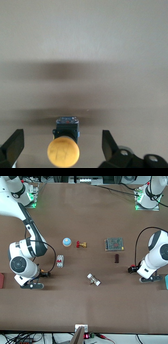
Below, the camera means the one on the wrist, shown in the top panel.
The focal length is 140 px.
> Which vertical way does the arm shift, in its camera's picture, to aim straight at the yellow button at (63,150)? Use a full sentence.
To face the yellow button at (63,150) head-on, the arm should shift in its camera frame down.
